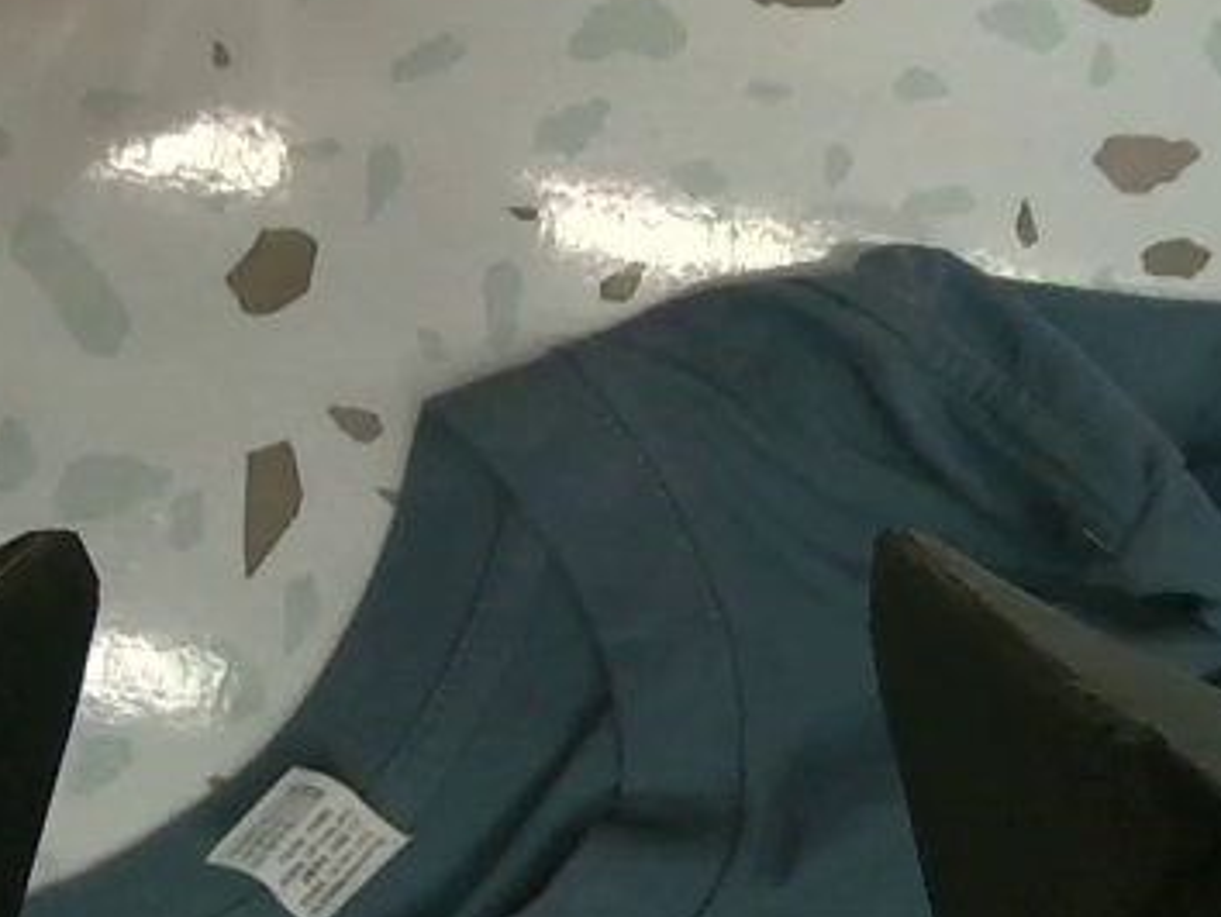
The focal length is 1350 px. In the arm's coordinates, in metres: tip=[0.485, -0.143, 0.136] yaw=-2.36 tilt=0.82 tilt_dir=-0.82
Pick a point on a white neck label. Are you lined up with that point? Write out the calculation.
White neck label: pixel (308, 842)
Where the gripper would land if lowered straight down: (479, 455)
Error right in the picture ≈ -0.034 m
Error up in the picture ≈ -0.078 m
Picture right, in the arm's axes = (cos(yaw), sin(yaw)) = (cos(-2.36), sin(-2.36)) = (-0.710, -0.704)
Picture up, in the arm's axes = (-sin(yaw), cos(yaw)) = (0.704, -0.710)
Move = error right × picture right + error up × picture up = -0.034 × (-0.710, -0.704) + (-0.078) × (0.704, -0.710) = (-0.031, 0.079) m
Target = tip + move = (0.485, -0.143) + (-0.031, 0.079) = (0.454, -0.064) m
Distance to move = √((-0.031)² + 0.079²) = 0.085 m
Lined up (within 0.02 m)? 0.085 ≥ 0.02, so no
